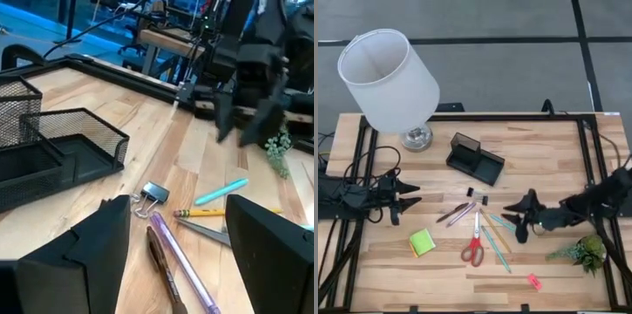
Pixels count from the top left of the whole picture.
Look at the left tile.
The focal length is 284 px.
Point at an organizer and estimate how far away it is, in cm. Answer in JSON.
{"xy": [4, 153], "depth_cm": 31.9}
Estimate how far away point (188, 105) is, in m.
0.711
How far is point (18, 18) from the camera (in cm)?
432.1
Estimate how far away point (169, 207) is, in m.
0.365
